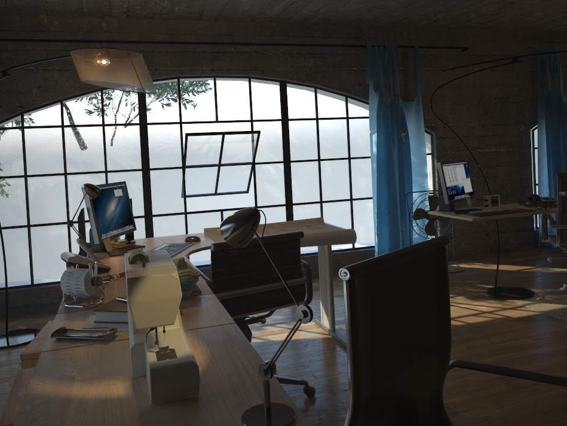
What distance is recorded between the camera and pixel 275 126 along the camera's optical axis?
17.9 m

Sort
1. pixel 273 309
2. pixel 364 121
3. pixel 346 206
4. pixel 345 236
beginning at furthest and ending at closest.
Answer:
pixel 364 121, pixel 346 206, pixel 345 236, pixel 273 309

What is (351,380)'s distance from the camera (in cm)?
109

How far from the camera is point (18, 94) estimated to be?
438 centimetres

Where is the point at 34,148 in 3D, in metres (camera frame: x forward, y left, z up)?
(19.83, 9.36, 2.45)

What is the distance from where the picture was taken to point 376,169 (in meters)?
5.28

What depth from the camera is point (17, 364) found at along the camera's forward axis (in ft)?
11.3

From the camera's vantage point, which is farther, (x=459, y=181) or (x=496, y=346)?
(x=459, y=181)

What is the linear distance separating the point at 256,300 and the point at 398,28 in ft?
12.8

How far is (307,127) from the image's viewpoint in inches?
686

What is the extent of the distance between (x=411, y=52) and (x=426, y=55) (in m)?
0.18

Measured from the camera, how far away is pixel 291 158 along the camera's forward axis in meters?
17.1

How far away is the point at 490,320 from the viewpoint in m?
3.77

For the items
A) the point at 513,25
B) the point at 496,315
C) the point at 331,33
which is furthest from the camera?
the point at 513,25

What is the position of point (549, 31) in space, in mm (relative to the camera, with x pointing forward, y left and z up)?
(5957, -3101, 2109)

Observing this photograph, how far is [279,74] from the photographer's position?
5.04m

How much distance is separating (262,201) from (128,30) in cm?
1237

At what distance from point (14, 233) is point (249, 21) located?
17.2m

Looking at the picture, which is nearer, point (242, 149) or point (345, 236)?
point (345, 236)

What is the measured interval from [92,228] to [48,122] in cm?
1921

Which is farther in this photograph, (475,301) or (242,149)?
(242,149)

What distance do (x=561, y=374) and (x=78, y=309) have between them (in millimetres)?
2465

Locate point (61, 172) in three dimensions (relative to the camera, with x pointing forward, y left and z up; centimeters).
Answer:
(1951, 821, 152)
